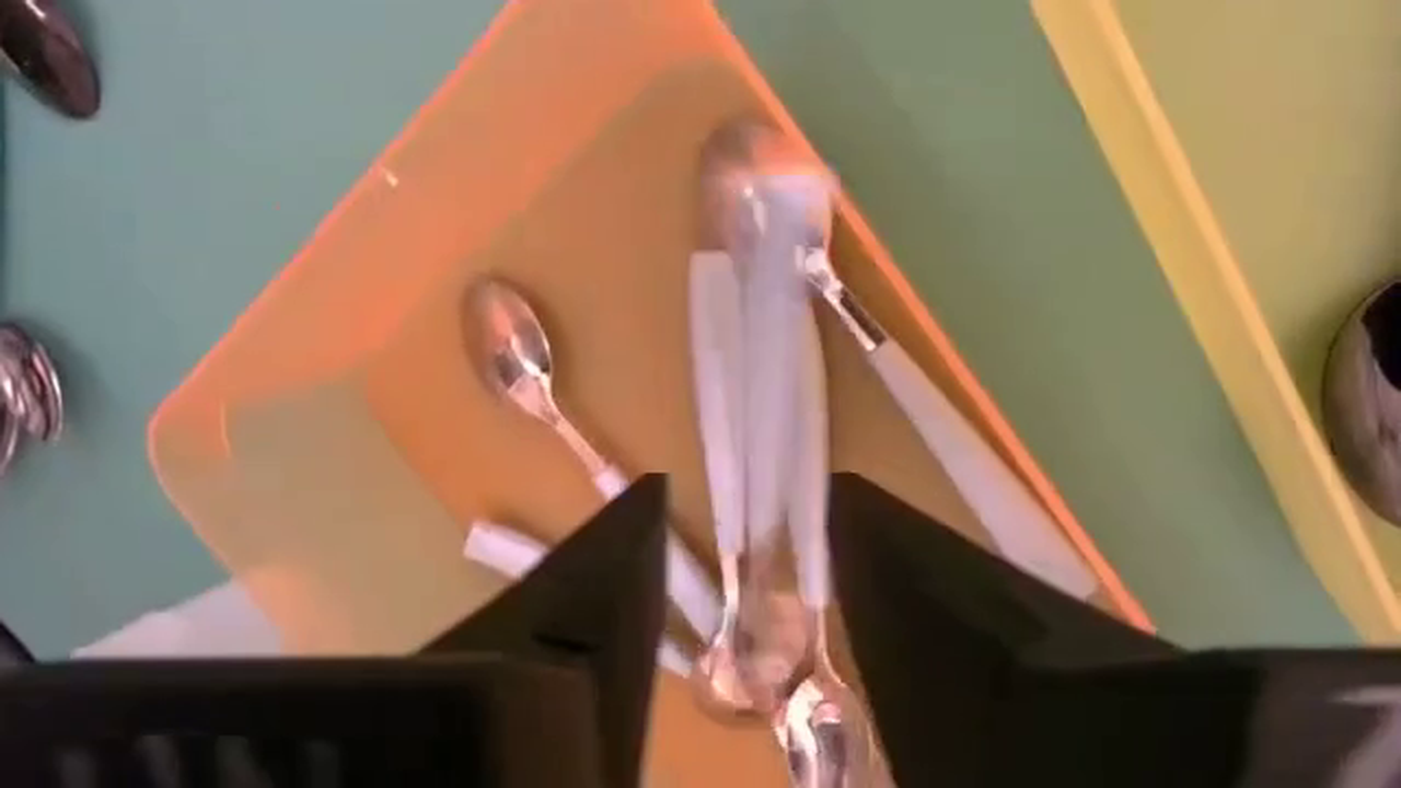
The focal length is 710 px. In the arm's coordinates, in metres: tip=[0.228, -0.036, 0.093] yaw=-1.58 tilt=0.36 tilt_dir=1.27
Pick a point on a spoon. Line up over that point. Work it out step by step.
Spoon: at (1364, 357)
Spot straight below the gripper: (850, 381)
Offset right in the picture: about 0.109 m
Offset up in the picture: about 0.016 m
Picture right, in the arm's axes = (cos(yaw), sin(yaw)) = (cos(-1.58), sin(-1.58)) = (-0.009, -1.000)
Picture up, in the arm's axes = (-sin(yaw), cos(yaw)) = (1.000, -0.009)
Move = offset right * picture right + offset up * picture up = 0.109 * (-0.009, -1.000) + 0.016 * (1.000, -0.009) = (0.015, -0.109) m
Target = tip + move = (0.228, -0.036) + (0.015, -0.109) = (0.243, -0.145) m
Length of the move = sqrt(0.015^2 + (-0.109)^2) = 0.110 m
Lined up to begin with (within 0.02 m)? 0.110 >= 0.02, so no
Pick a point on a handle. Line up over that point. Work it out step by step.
Handle: at (1029, 537)
Spot straight below the gripper: (850, 381)
Offset right in the picture: about 0.049 m
Offset up in the picture: about -0.038 m
Picture right, in the arm's axes = (cos(yaw), sin(yaw)) = (cos(-1.58), sin(-1.58)) = (-0.009, -1.000)
Picture up, in the arm's axes = (-sin(yaw), cos(yaw)) = (1.000, -0.009)
Move = offset right * picture right + offset up * picture up = 0.049 * (-0.009, -1.000) + (-0.038) * (1.000, -0.009) = (-0.038, -0.049) m
Target = tip + move = (0.228, -0.036) + (-0.038, -0.049) = (0.190, -0.085) m
Length of the move = sqrt((-0.038)^2 + (-0.049)^2) = 0.062 m
Lined up to begin with (within 0.02 m)? 0.062 >= 0.02, so no
